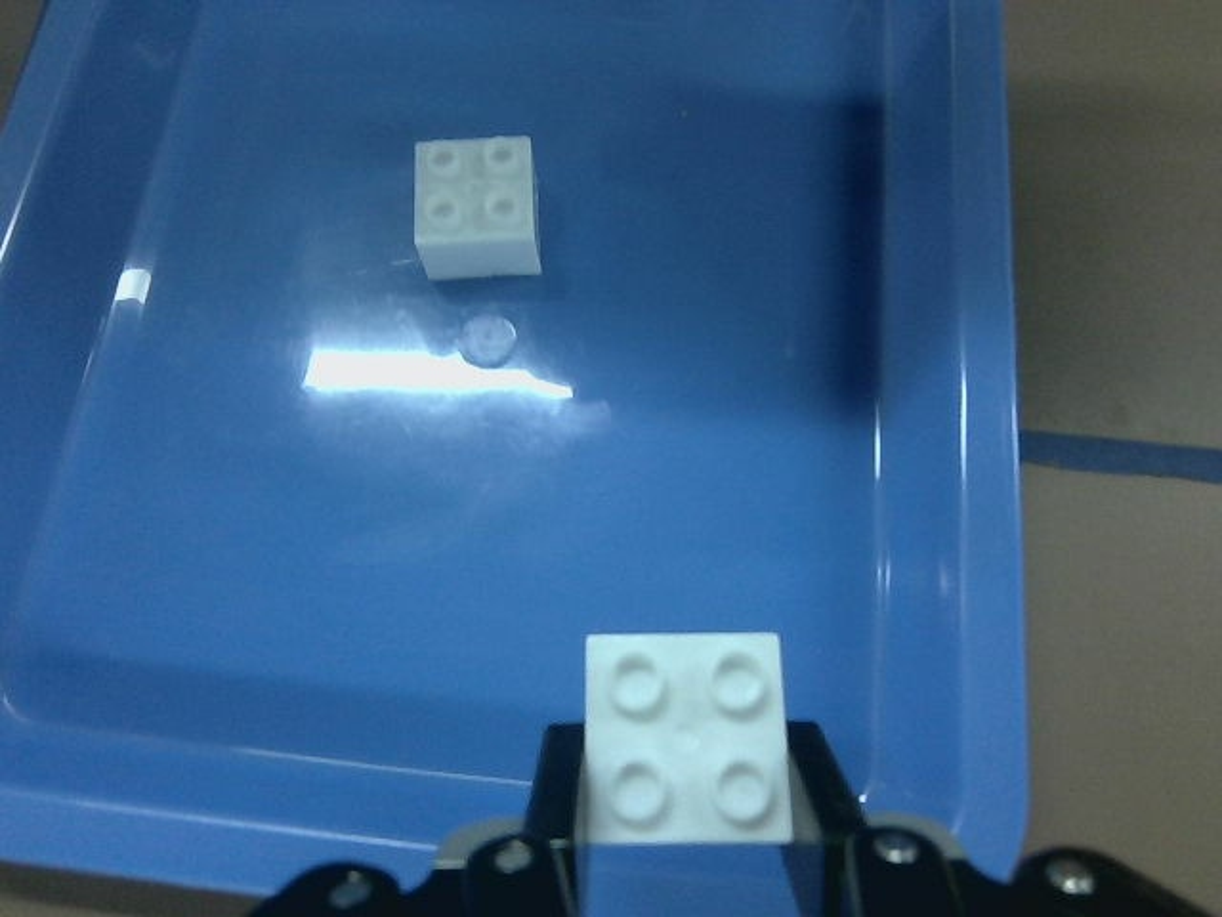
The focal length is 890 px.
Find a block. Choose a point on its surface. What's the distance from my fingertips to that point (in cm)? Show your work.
Where the fingertips would meet: pixel (680, 778), depth ≈ 16.0 cm
Block: pixel (684, 707), depth ≈ 14.3 cm
Ahead = object depth - fingertip depth = 14.3 - 16.0 = -1.7 cm
Right of the fingertips ≈ -0.1 cm
Down from the fingertips ≈ -1.8 cm
Distance = sqrt(ahead^2 + right^2 + down^2) = sqrt((-1.7)^2 + (-0.1)^2 + (-1.8)^2) = 2.5 cm
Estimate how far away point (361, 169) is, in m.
0.266
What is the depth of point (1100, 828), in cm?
21.2
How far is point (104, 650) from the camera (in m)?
0.224
